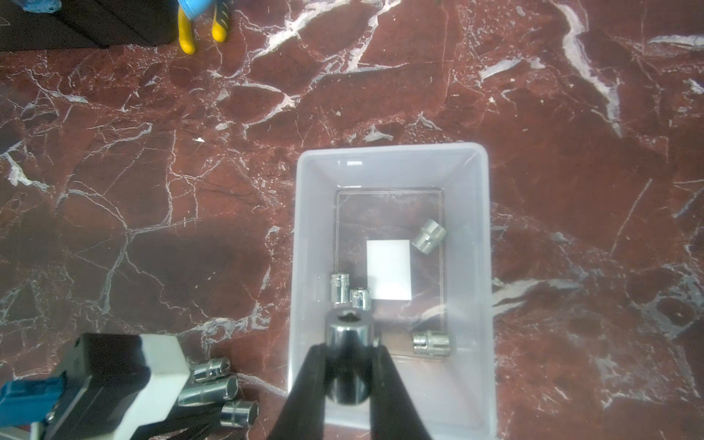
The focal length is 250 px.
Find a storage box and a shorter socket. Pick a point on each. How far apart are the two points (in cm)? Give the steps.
Storage box: at (431, 178), depth ≈ 18.5 cm
Shorter socket: at (431, 343), depth ≈ 18.3 cm
Gap across the image ≈ 11.4 cm
Depth gap = 18.5 - 18.3 = 0.2 cm
Total distance = sqrt(gap across the image^2 + depth gap^2) = sqrt(11.4^2 + 0.2^2) = 11.4 cm
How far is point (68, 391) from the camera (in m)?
0.11
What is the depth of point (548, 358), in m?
0.18
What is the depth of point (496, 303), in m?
0.19
